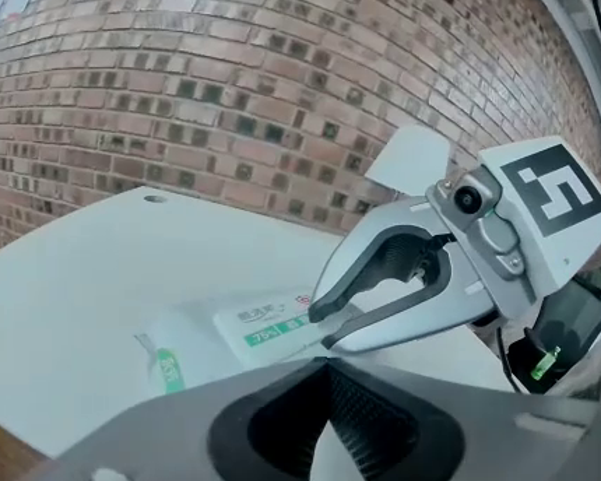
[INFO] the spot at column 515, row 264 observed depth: 86 millimetres
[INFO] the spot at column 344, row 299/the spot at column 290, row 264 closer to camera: the spot at column 344, row 299
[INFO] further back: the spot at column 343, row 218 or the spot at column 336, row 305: the spot at column 343, row 218
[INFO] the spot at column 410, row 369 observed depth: 207 millimetres
